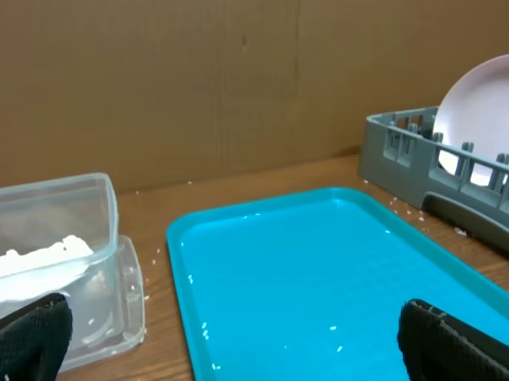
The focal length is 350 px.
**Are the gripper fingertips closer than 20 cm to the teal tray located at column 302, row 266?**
No.

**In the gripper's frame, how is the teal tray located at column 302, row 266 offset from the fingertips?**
Right by 7.7 cm; down by 18.2 cm; forward by 25.1 cm.

